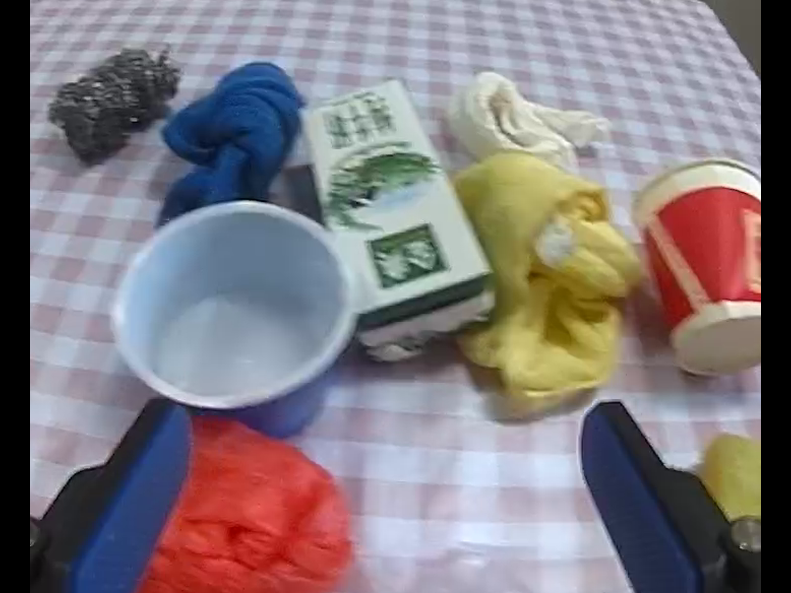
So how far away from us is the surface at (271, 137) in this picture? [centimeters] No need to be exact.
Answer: 27 cm
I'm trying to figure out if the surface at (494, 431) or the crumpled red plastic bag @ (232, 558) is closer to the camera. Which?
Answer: the crumpled red plastic bag @ (232, 558)
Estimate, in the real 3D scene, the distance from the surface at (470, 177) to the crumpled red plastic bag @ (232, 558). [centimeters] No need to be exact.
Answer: 20 cm
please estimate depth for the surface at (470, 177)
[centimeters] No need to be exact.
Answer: 28 cm
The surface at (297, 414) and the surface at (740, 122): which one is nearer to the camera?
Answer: the surface at (297, 414)
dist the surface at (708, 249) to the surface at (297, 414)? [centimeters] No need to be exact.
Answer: 18 cm
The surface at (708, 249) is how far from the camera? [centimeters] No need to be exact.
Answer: 24 cm
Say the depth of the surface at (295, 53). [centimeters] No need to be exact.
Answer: 39 cm
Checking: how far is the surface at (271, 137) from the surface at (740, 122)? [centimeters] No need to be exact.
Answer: 34 cm
